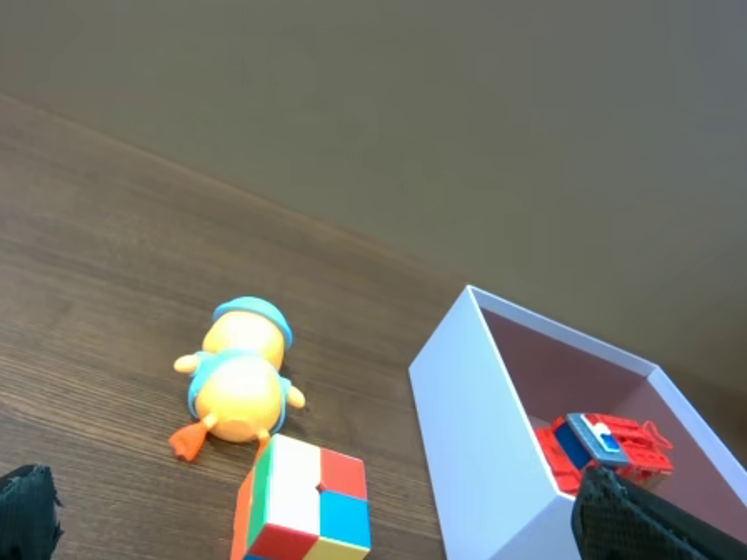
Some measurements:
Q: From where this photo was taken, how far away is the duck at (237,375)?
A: about 29.4 cm
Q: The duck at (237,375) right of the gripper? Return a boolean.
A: false
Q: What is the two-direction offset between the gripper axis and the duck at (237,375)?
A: 4.4 cm to the left; 9.4 cm down
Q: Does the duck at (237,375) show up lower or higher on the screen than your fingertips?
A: higher
